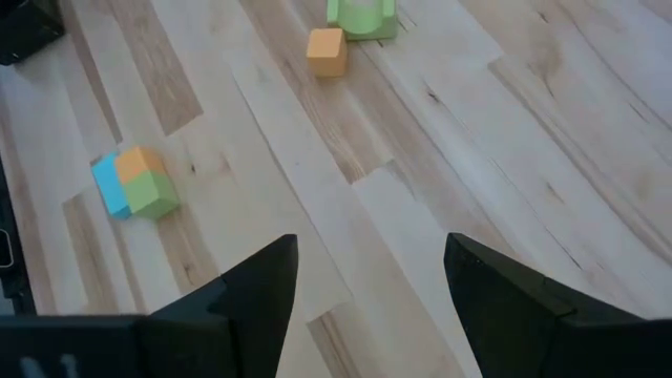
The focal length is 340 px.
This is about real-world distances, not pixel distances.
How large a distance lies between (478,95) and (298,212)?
184 millimetres

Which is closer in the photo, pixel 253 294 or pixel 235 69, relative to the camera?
pixel 253 294

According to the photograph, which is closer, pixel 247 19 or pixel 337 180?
pixel 337 180

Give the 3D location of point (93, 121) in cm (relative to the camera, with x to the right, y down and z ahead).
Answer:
(-27.1, -7.6, 36.7)

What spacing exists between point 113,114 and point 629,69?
1.595 feet

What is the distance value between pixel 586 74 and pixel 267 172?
0.282m

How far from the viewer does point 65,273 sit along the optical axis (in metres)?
0.326

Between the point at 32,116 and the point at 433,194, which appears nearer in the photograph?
the point at 433,194

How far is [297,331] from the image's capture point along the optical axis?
0.269 meters

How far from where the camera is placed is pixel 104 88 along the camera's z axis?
376mm

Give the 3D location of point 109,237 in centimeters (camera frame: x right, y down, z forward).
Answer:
(-22.5, 4.5, 32.6)

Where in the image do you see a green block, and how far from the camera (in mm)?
(360,16), 314 mm

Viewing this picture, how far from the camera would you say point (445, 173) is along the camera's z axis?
0.277 meters

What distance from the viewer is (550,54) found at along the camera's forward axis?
0.285m

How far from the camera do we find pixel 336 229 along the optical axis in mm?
284

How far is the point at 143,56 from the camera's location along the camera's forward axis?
0.376 meters

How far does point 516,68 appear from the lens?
11.32 inches

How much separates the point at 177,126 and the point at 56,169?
14.8 centimetres

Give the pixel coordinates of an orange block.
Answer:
(327, 51)
